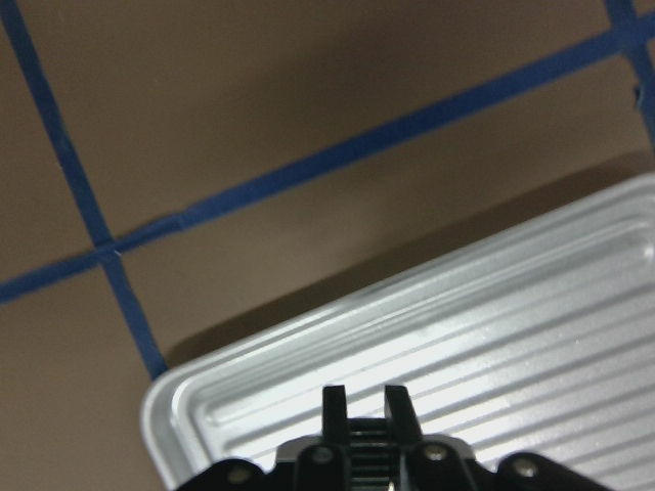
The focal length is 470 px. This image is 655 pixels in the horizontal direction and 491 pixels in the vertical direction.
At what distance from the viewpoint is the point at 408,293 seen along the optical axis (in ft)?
0.667

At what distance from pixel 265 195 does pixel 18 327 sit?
141 mm

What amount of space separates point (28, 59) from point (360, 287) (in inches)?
7.34

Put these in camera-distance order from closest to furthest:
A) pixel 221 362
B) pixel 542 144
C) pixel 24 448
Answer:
pixel 542 144 → pixel 221 362 → pixel 24 448

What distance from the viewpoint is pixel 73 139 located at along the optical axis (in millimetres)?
220

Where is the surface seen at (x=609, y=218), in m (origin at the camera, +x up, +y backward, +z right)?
(0.010, -0.190, 0.111)

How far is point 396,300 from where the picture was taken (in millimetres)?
204

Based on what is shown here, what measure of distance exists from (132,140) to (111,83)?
28mm

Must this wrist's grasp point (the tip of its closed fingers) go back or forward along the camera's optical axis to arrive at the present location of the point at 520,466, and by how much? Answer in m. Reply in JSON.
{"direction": "back", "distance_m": 0.052}

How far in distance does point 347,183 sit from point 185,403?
0.127 m

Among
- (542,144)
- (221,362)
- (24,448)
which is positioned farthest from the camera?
(24,448)

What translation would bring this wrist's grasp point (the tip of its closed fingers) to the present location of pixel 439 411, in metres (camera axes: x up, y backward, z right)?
(-0.014, -0.047, 0.035)

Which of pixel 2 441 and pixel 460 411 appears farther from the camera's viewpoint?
pixel 2 441

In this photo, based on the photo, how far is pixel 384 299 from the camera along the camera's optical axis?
20.5 cm

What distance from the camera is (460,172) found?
0.651 ft

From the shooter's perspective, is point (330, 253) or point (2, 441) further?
point (2, 441)

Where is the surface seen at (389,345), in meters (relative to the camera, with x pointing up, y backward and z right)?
(-0.045, -0.207, 0.024)

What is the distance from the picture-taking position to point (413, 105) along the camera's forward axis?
199 mm

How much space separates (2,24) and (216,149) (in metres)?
0.119

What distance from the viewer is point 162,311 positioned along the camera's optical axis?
0.221m

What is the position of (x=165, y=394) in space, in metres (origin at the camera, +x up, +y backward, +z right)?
(-0.070, -0.217, -0.077)

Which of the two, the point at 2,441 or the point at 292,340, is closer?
the point at 292,340

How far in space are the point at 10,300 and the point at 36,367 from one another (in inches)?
1.40

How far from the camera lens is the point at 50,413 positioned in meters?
0.234

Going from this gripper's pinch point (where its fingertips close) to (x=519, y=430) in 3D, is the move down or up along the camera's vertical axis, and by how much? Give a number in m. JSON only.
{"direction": "down", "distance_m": 0.021}

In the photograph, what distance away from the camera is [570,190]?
0.635 feet

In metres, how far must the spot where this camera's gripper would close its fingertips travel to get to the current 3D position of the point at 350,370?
0.051
